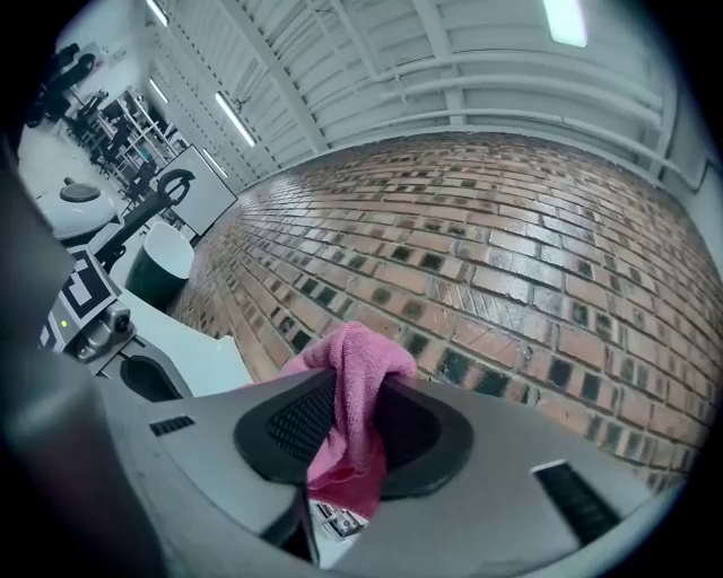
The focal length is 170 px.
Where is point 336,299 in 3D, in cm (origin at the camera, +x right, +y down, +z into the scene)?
(-4.8, 3.2, 40.8)

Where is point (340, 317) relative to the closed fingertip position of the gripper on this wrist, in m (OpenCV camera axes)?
(-0.027, 0.017, 0.269)

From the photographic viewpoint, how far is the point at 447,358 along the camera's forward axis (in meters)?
0.248

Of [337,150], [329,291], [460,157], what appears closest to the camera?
[329,291]

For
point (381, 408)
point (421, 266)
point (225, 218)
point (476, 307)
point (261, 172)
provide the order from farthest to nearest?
point (261, 172), point (225, 218), point (421, 266), point (476, 307), point (381, 408)

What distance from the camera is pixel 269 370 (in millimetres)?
368

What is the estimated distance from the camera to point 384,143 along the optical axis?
3.463 feet

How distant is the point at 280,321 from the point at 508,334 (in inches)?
20.16

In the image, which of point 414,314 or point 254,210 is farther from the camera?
point 254,210

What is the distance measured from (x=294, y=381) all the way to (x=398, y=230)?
454mm

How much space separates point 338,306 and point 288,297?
0.597ft

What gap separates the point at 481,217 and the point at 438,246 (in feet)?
0.522

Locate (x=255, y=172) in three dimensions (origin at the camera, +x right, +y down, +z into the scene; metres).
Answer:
(-2.571, -2.952, 3.544)

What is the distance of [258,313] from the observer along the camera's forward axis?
19.85 inches

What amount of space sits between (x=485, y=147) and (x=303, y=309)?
3.524 feet

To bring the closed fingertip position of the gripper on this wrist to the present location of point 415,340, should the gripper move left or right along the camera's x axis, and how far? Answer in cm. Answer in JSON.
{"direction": "right", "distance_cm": 11.2}

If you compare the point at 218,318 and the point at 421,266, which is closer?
the point at 421,266

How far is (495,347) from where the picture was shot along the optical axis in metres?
0.224

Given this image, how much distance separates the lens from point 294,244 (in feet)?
2.118

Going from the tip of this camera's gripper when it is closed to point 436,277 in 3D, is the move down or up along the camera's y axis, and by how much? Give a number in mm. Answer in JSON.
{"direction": "up", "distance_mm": 73}

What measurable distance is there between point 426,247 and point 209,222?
3.311m

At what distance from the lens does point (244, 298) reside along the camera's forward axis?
1.935ft

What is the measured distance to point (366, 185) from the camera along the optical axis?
2.302 ft

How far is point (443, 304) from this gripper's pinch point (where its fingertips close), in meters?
0.259

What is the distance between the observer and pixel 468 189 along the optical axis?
44.4cm

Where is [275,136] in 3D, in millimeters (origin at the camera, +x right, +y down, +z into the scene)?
(-1405, -2629, 2232)

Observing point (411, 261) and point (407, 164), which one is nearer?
point (411, 261)
